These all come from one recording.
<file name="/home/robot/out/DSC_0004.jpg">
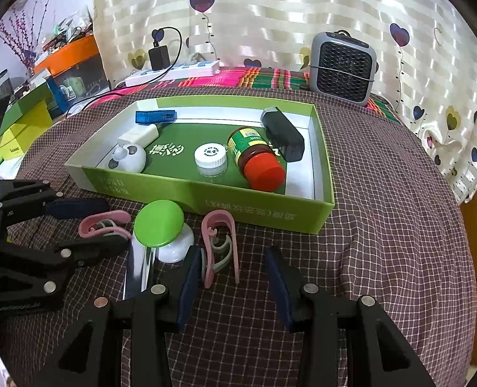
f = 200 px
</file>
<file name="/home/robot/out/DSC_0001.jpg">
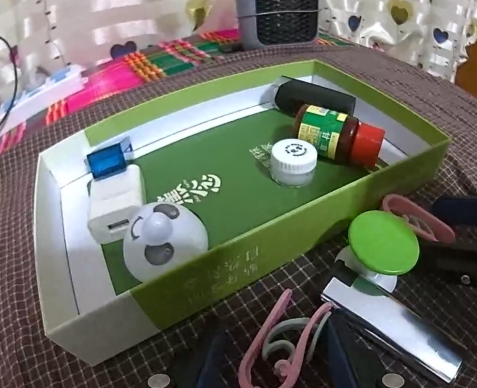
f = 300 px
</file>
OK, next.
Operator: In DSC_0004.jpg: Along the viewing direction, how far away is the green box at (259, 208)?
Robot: 120 millimetres
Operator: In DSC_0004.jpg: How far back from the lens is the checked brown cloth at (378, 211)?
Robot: 143 millimetres
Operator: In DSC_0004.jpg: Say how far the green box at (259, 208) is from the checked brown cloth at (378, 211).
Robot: 114 millimetres
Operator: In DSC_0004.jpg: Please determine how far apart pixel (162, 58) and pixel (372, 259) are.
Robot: 546 millimetres
